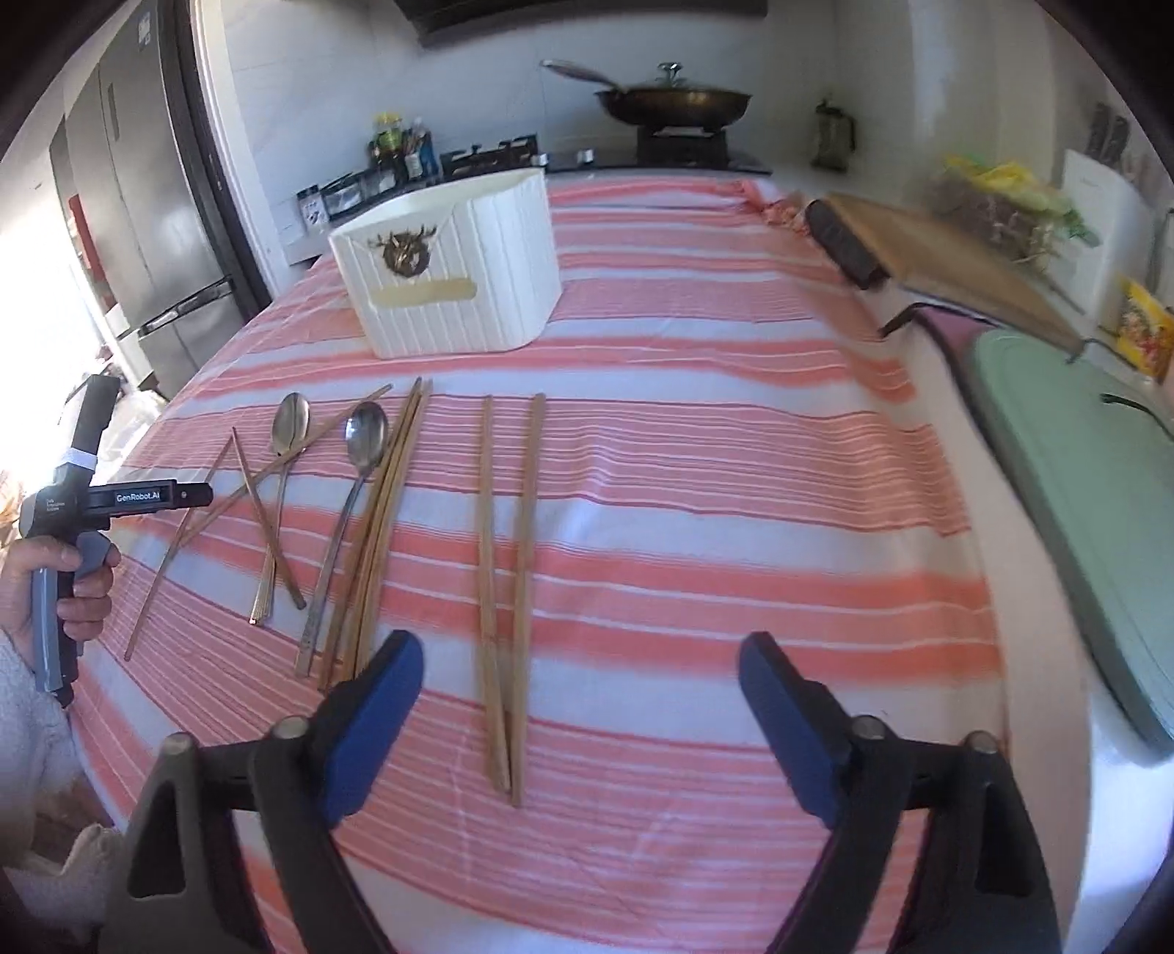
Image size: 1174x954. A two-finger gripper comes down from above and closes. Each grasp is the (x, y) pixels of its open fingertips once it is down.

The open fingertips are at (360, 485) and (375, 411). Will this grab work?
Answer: No

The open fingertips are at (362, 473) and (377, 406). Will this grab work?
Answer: No

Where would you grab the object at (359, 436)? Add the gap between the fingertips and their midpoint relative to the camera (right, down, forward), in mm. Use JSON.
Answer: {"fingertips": [[338, 435], [412, 440]], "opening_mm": 69, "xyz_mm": [-136, -46, 272]}

